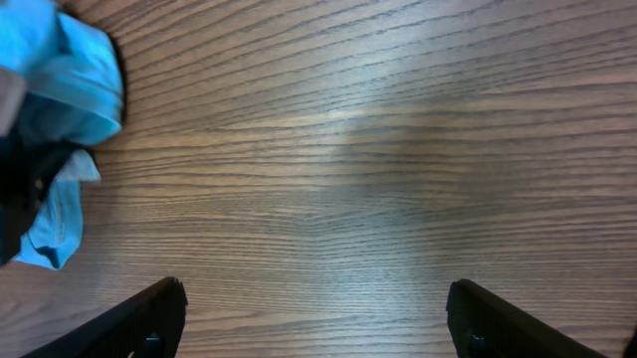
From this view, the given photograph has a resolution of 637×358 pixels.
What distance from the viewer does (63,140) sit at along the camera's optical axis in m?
0.247

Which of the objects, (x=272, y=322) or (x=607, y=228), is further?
(x=272, y=322)

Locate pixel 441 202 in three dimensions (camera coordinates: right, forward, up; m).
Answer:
(0.085, 0.217, -0.017)

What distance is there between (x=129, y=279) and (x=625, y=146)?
0.398 meters

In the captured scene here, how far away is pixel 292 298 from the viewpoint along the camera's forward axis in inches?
10.64

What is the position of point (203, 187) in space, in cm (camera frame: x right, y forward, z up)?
(-9.1, 26.1, -0.8)

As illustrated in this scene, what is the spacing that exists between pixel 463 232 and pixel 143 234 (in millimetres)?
266

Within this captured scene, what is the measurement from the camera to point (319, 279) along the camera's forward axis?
0.847ft

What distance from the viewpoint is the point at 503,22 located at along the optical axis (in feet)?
0.594

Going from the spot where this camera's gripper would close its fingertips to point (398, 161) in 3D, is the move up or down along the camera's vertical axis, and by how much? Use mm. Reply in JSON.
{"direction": "up", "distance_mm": 46}

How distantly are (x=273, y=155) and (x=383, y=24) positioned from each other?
4.50 inches

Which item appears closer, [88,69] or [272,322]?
[88,69]

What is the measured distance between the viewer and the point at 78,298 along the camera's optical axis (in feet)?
1.108

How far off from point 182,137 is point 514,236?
24.9 centimetres

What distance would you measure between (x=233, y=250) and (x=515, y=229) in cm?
21.1

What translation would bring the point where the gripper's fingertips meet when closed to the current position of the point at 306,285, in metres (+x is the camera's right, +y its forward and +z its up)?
(-0.008, 0.168, -0.054)

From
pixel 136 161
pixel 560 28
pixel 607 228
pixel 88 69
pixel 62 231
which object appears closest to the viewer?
pixel 560 28

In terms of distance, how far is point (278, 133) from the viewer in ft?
0.764

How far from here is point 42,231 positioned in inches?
11.22

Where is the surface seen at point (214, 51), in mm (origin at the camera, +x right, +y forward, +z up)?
(-71, 227, 89)

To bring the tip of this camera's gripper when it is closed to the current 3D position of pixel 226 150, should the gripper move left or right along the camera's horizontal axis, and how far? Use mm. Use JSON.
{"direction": "left", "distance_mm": 68}

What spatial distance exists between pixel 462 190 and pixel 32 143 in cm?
29.8

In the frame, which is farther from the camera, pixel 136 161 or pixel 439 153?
pixel 136 161

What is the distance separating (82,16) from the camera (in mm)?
244

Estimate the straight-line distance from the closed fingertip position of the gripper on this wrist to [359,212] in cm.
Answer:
14.3

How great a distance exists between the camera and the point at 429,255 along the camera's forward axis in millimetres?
230

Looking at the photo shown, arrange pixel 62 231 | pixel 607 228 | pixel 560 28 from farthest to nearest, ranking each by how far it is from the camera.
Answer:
pixel 62 231 > pixel 607 228 > pixel 560 28
